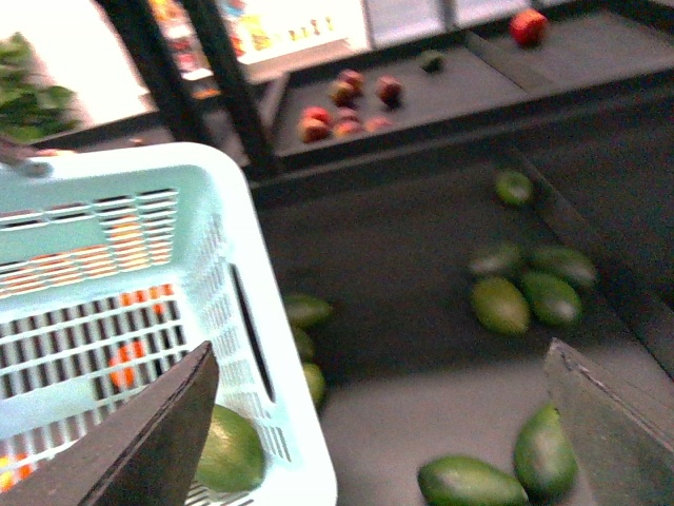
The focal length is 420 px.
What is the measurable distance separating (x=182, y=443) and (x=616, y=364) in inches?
21.55

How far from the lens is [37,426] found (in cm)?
39.7

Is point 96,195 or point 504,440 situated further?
point 504,440

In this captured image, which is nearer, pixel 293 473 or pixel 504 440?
pixel 293 473

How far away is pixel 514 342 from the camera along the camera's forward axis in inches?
21.43

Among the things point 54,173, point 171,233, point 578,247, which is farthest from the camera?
point 578,247

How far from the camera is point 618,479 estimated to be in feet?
0.256

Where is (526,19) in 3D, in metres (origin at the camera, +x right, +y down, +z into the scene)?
(0.569, -0.720, 1.252)

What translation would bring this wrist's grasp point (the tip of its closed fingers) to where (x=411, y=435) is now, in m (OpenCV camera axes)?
(0.077, 0.182, 0.381)

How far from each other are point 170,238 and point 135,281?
96mm

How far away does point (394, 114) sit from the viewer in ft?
3.731

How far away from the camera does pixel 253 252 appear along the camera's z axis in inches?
11.47

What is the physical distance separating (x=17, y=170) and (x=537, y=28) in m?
1.433

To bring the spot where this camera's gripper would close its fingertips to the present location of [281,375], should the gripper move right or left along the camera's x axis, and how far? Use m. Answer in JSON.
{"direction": "left", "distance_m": 0.046}

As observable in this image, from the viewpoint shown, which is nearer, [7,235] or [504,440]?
[7,235]

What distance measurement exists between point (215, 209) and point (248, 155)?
64.3 centimetres

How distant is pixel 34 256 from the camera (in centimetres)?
34.8

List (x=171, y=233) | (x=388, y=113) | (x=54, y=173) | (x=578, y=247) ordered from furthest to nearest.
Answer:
1. (x=388, y=113)
2. (x=578, y=247)
3. (x=171, y=233)
4. (x=54, y=173)

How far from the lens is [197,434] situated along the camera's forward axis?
0.092 m

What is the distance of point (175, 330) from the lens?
1.560 ft

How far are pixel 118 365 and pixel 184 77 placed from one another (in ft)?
2.076

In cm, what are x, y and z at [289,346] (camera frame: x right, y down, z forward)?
(-3.4, 6.1, 29.2)

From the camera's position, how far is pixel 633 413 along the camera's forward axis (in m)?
0.074

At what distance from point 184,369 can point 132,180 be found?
0.802 feet

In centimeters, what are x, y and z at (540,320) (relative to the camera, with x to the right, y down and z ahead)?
(27.1, 8.3, 55.5)

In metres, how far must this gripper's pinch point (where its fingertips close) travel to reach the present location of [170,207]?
0.290

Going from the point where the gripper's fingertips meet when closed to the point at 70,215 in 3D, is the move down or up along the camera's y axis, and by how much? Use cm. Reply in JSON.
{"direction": "up", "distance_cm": 5.6}
